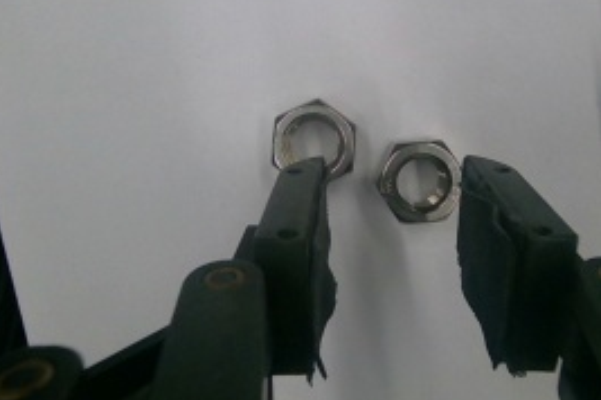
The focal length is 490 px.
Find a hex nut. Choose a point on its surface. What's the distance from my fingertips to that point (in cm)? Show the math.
Where the fingertips would meet: pixel (391, 194), depth: about 11.2 cm
Hex nut: pixel (431, 210), depth: about 12.6 cm
Forward = object depth - fingertip depth = 12.6 - 11.2 = 1.4 cm
Right of the fingertips: about 1.1 cm
Down from the fingertips: about 0.5 cm
Distance = sqrt(forward^2 + right^2 + down^2) = sqrt(1.4^2 + 1.1^2 + 0.5^2) = 1.8 cm
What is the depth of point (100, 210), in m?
0.13
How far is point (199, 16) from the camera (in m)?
0.13
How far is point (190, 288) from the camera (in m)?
0.07
